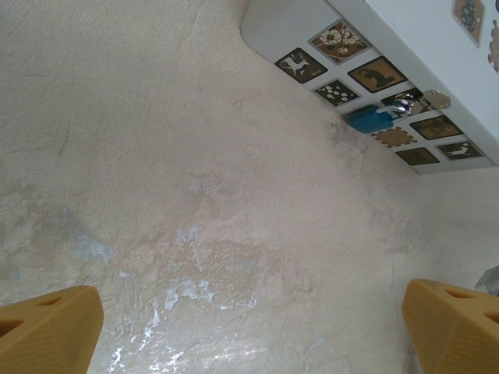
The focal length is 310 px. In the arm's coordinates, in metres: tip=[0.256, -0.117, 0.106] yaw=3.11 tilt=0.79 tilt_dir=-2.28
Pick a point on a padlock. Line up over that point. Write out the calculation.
Padlock: at (373, 118)
Spot straight below the gripper: (162, 263)
Offset right in the image ≈ 0.147 m
Offset up in the image ≈ 0.103 m
Image right, in the arm's axes = (cos(yaw), sin(yaw)) = (cos(3.11), sin(3.11)) = (-1.000, 0.032)
Image up, in the arm's axes = (-sin(yaw), cos(yaw)) = (-0.032, -1.000)
Move = offset right × image right + offset up × image up = 0.147 × (-1.000, 0.032) + 0.103 × (-0.032, -1.000) = (-0.150, -0.098) m
New position = tip + move = (0.256, -0.117) + (-0.150, -0.098) = (0.106, -0.215) m
Length of the move = √((-0.150)² + (-0.098)²) = 0.179 m
Lined up already (within 0.02 m)? 0.179 ≥ 0.02, so no
